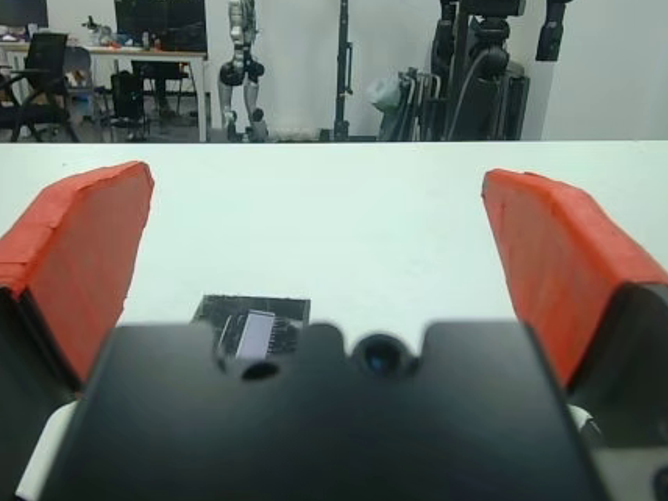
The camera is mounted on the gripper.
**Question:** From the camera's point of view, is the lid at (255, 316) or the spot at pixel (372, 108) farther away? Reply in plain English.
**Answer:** the spot at pixel (372, 108)

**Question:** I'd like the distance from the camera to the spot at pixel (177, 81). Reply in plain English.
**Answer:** It's roughly 3.44 m from the lens.

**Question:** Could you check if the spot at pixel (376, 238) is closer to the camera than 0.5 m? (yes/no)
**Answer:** yes

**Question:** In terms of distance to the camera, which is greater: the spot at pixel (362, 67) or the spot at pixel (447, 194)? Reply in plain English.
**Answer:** I'd go with the spot at pixel (362, 67).

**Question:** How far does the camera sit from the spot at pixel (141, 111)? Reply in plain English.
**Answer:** The camera is 3.40 m from the spot at pixel (141, 111).

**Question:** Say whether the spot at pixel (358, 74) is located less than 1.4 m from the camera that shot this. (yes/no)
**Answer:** no

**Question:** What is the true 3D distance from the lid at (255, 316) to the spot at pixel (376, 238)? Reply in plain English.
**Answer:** Close to 0.17 m.

